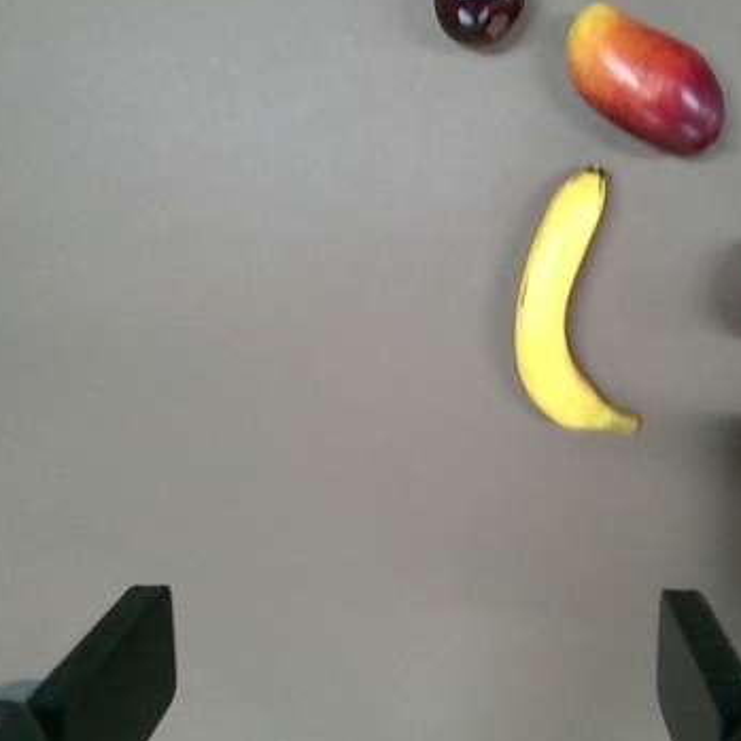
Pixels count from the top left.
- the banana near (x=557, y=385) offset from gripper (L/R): right 3 in
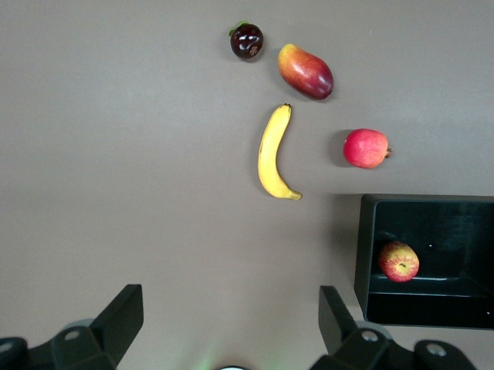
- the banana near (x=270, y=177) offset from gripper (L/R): right 2 in
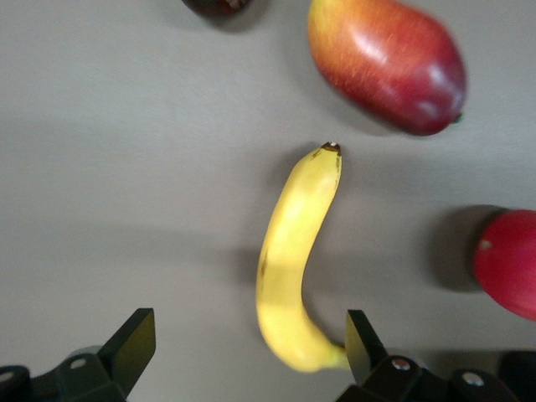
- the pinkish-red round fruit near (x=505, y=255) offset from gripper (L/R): right 7 in
